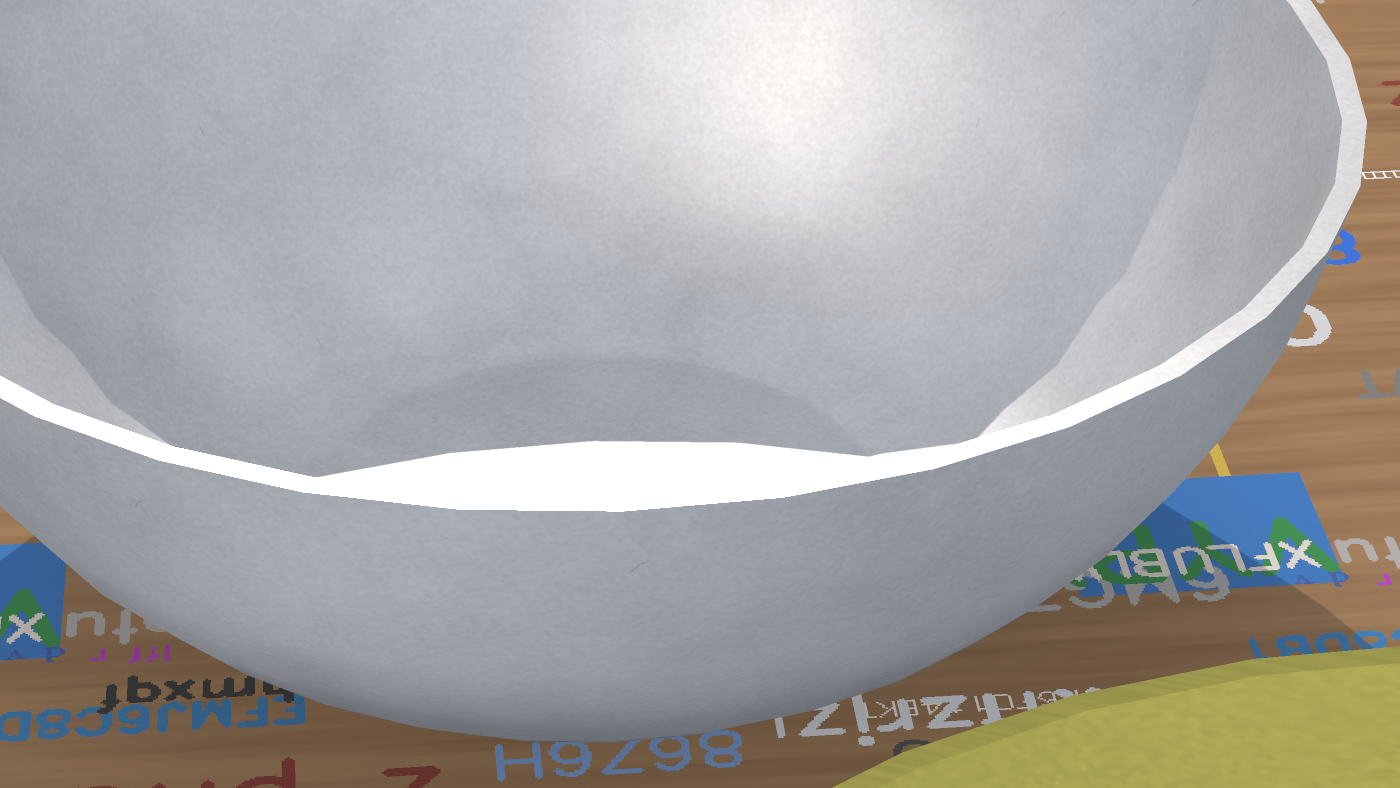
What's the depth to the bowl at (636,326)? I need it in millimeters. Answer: Around 543 millimeters.
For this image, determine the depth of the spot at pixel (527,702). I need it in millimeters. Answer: Around 422 millimeters.
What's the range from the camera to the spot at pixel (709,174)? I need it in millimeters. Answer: Around 552 millimeters.
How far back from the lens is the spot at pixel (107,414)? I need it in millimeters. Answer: Around 501 millimeters.
